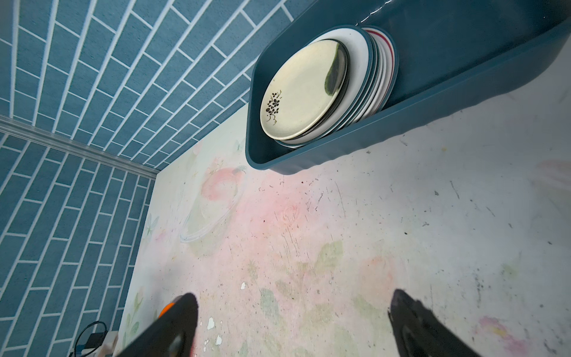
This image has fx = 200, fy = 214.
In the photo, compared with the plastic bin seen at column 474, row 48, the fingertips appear lower.
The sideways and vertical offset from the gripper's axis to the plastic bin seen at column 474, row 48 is 21 cm to the right and 12 cm up.
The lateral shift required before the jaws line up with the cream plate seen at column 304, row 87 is 3 cm to the right.
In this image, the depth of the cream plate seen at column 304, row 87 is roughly 31 cm.
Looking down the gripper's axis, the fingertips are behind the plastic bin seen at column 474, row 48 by 20 cm.
